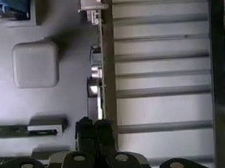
**Question:** For this image, determine the depth of the point at (59, 32). In mm, please. No need to be exact. Format: JSON
**Answer:** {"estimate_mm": 330}

**Question:** How far from the camera would you say the point at (136, 18) is? In mm, please. No need to be exact. Format: JSON
**Answer:** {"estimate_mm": 344}

**Question:** Can you tell how far the point at (200, 70) is from the camera? In mm, please. No need to be exact. Format: JSON
**Answer:** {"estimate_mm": 360}

**Question:** Depth estimate for the point at (67, 164), please. In mm, please. No need to be exact. Format: JSON
**Answer:** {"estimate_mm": 108}

**Question:** If you measured straight from the point at (67, 164) to the point at (200, 70) with a ruler, what would you get? In mm, please. No need to be exact. Format: JSON
**Answer:** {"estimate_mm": 278}

**Question:** What depth does the camera see the point at (19, 116) at? In mm, please. No need to be exact. Format: JSON
**Answer:** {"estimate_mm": 337}

**Question:** What distance separates the point at (139, 62) from the camera? In mm, please. No need to be exact. Format: JSON
**Answer:** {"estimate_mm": 353}

